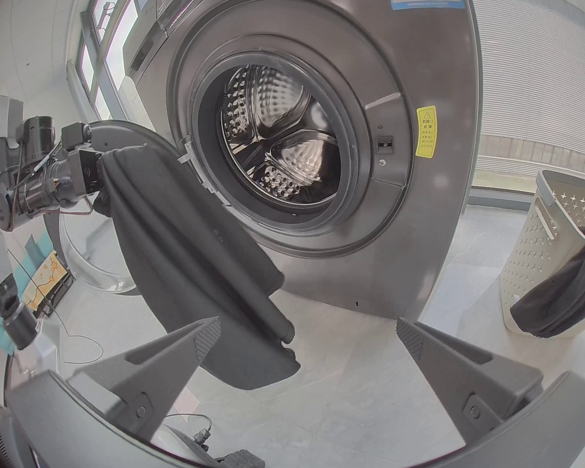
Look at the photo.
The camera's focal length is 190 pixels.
Q1. Is it the case that point (204, 146) lies farther from the camera than point (296, 130)? (yes/no)
A1. no

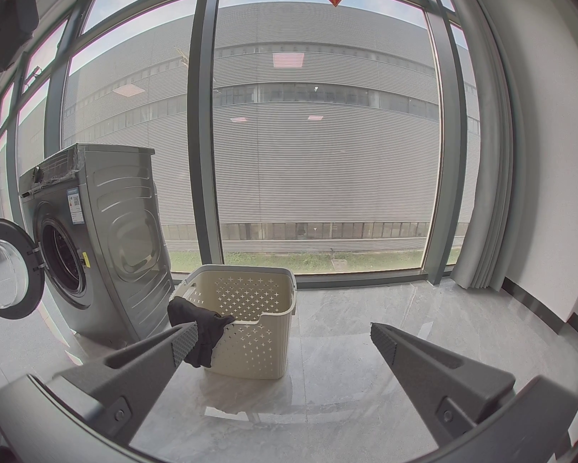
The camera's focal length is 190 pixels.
Q2. Is it the case that point (187, 222) lies farther from the camera than point (124, 262)? (yes/no)
A2. yes

